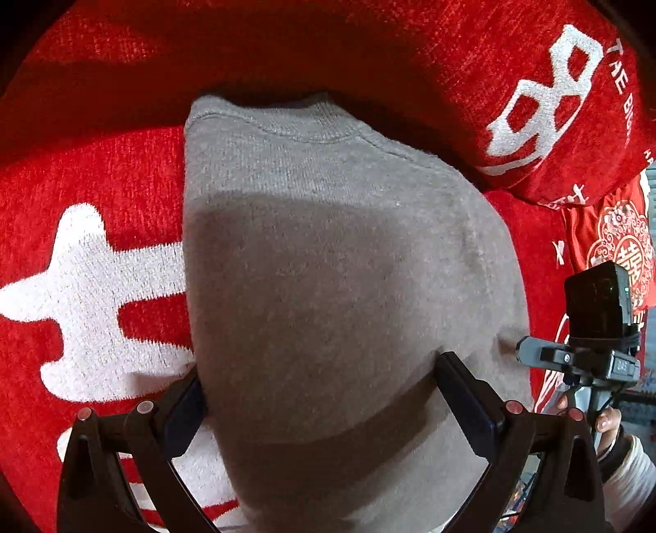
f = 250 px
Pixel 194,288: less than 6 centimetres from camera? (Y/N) N
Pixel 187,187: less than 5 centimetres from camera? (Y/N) N
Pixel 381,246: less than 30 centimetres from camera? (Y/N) Y
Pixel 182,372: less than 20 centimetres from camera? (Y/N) Y
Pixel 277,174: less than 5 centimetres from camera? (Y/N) N
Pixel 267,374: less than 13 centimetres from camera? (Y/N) Y
